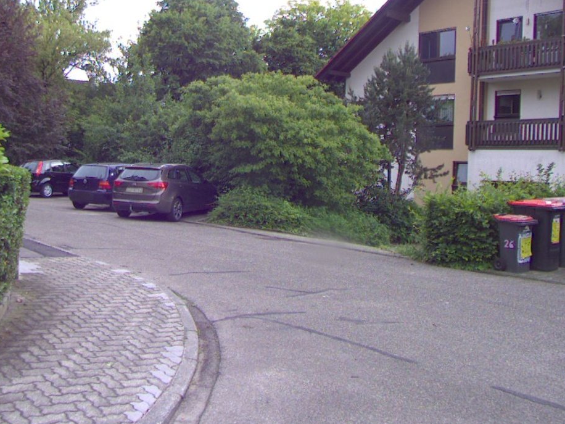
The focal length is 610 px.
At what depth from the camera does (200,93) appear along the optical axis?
18378 mm

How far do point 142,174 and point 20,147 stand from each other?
13.4 metres

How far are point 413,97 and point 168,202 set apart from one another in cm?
1106

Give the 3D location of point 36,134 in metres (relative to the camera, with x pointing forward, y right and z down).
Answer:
(26.36, -11.24, -3.39)

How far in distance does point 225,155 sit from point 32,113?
1317 centimetres

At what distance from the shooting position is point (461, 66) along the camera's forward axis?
89.2 ft

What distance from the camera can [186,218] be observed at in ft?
51.0

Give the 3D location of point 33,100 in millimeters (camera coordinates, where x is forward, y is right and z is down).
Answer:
(26507, -11498, -4949)

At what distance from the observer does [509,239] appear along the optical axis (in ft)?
34.1

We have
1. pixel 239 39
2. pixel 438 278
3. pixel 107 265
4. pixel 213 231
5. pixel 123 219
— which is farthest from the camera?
pixel 239 39

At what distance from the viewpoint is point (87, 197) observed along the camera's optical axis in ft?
57.7

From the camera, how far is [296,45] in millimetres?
42068

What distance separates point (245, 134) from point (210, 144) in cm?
229

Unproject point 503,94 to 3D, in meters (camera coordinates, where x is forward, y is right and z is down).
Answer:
(26.97, 8.91, -4.72)

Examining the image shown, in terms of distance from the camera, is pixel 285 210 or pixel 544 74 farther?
pixel 544 74

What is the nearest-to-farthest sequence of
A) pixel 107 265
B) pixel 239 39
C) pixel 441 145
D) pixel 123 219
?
1. pixel 107 265
2. pixel 123 219
3. pixel 441 145
4. pixel 239 39

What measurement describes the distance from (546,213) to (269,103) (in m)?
7.83

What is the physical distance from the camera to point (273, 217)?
54.1ft

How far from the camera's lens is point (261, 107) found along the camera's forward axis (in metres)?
16.2

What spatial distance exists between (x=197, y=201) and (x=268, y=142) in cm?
301

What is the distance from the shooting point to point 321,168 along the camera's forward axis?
17.5 meters

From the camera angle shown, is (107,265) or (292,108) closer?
(107,265)

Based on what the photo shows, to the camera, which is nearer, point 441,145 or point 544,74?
point 544,74
